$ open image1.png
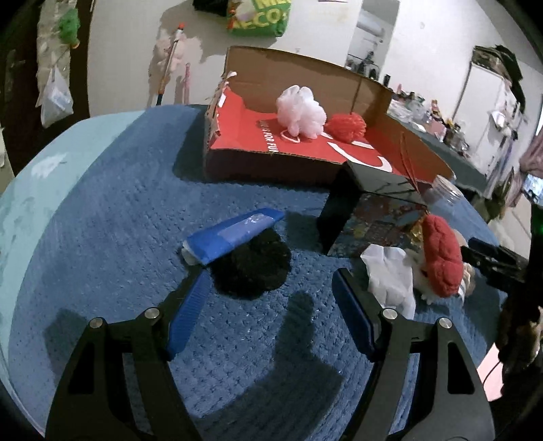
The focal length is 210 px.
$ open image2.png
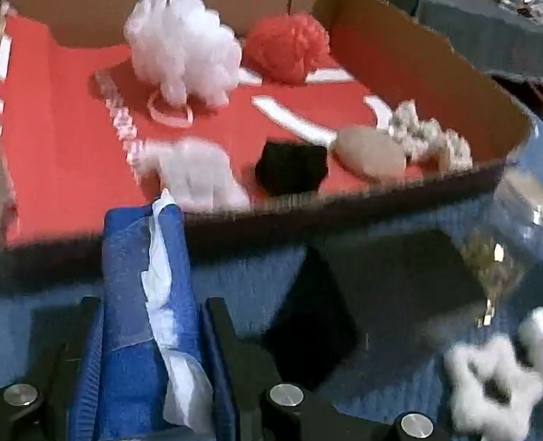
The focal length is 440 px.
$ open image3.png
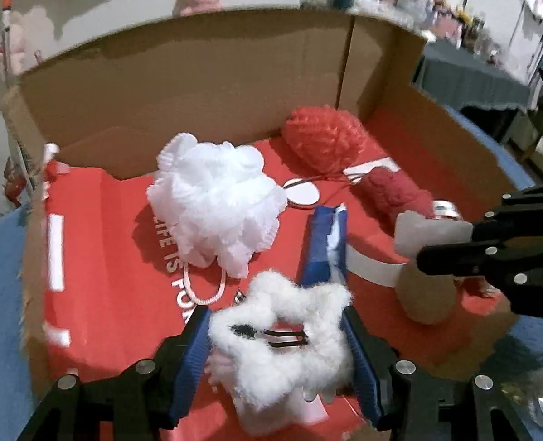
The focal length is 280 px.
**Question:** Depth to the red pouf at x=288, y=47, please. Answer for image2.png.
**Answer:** Its depth is about 34.6cm.

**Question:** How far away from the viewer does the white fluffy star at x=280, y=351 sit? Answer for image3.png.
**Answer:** Roughly 9.9cm.

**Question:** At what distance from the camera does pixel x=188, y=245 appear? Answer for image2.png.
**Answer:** It's roughly 19.7cm from the lens.

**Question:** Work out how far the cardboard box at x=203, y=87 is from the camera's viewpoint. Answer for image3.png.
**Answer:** The camera is 20.5cm from the cardboard box at x=203, y=87.

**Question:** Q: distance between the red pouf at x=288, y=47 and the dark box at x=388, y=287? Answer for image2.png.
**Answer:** Roughly 26.4cm in a straight line.

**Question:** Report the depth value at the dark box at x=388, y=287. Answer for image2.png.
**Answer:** 14.0cm from the camera.

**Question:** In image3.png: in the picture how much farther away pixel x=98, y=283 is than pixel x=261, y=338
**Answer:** I'd say 5.1cm.

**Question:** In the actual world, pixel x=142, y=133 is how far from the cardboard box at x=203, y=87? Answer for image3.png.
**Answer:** Looks like 6.4cm.

